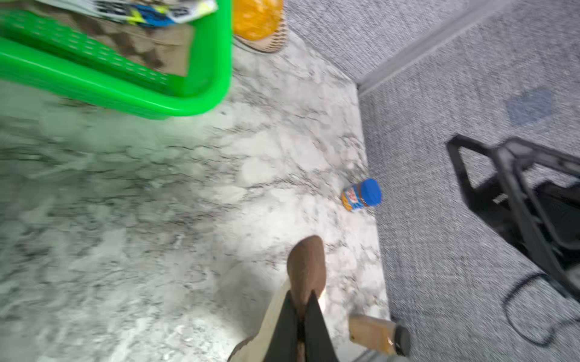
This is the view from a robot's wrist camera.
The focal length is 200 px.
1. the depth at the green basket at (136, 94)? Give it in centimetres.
Relative to the camera, the green basket at (136, 94) sits at a depth of 16.4 cm.
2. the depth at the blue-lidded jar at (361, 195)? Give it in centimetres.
Relative to the camera, the blue-lidded jar at (361, 195) sits at a depth of 44.3 cm.
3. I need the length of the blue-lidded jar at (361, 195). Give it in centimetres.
Physically, the blue-lidded jar at (361, 195) is about 8.8 cm in length.
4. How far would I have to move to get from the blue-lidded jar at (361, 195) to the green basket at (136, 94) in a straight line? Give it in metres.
The actual distance between the blue-lidded jar at (361, 195) and the green basket at (136, 94) is close to 0.400 m.
